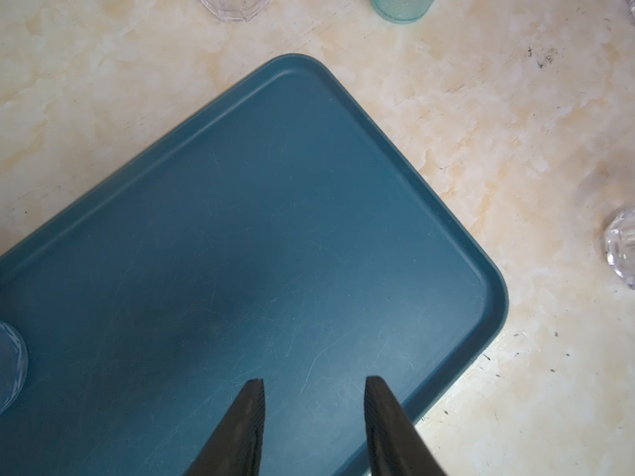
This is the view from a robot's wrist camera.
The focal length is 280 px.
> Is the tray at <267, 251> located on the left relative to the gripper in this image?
Yes
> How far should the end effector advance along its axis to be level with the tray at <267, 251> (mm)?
127 mm
